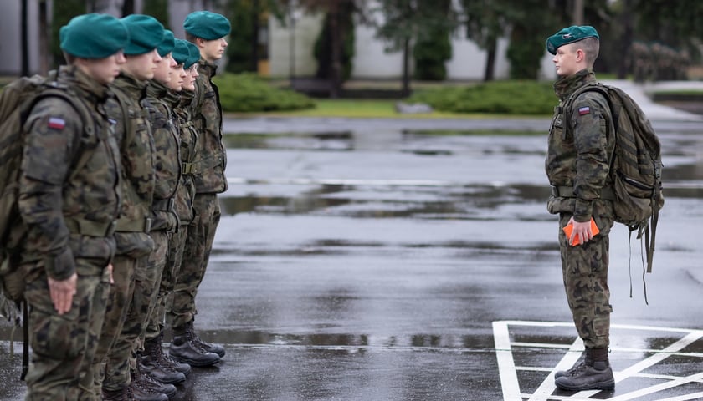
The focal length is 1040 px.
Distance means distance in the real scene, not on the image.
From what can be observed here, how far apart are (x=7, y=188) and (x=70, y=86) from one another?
0.50 metres

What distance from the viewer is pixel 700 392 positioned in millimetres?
6188

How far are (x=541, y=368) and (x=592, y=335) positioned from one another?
0.53 m

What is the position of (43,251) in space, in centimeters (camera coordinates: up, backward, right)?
(-21, -423, -125)

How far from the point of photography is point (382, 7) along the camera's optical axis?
4234cm

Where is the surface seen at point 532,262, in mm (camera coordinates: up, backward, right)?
(-618, -10320, 1795)

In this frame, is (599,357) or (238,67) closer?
(599,357)

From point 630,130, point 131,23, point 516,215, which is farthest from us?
point 516,215

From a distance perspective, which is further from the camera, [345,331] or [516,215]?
[516,215]

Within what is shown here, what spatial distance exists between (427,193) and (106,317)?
10488 millimetres

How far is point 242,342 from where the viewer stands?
23.9 feet

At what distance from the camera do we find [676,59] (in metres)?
47.2

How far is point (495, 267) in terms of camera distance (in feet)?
32.9

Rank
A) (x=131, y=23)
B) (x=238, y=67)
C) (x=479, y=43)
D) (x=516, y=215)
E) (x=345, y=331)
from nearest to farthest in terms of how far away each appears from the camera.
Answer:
(x=131, y=23) → (x=345, y=331) → (x=516, y=215) → (x=479, y=43) → (x=238, y=67)

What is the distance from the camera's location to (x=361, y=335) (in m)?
7.48

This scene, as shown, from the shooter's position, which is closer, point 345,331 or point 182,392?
point 182,392

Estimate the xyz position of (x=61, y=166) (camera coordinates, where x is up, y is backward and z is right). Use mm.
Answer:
(137, -4195, -1168)

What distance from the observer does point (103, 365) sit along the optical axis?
5.13 metres

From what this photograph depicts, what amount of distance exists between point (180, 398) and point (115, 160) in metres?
1.97

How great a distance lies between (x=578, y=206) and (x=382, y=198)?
28.1 ft

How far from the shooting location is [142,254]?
498 cm

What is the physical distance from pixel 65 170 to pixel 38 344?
0.74 metres

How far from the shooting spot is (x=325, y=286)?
913 centimetres
